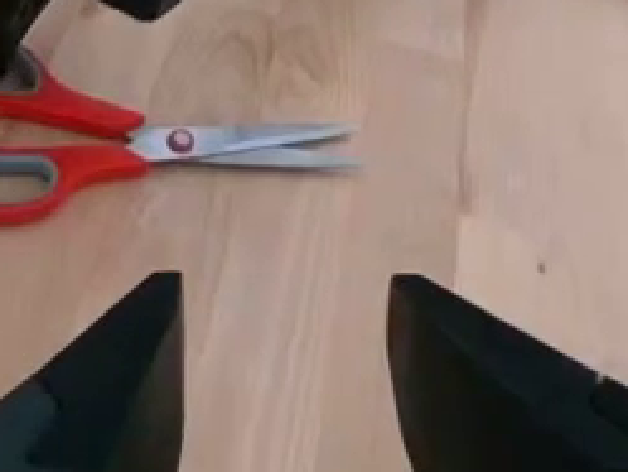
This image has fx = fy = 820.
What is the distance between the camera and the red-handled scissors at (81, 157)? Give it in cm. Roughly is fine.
approx. 31 centimeters
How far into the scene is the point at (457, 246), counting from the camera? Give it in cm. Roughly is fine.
approx. 35 centimeters
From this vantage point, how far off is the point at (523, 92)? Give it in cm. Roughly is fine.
approx. 41 centimeters
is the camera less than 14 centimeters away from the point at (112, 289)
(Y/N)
N
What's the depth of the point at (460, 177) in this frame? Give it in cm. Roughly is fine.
approx. 37 centimeters
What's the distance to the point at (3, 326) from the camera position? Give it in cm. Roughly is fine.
approx. 27 centimeters
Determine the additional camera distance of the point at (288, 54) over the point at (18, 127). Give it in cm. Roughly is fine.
approx. 7 centimeters
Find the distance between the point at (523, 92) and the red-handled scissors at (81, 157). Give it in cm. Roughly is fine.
approx. 22 centimeters
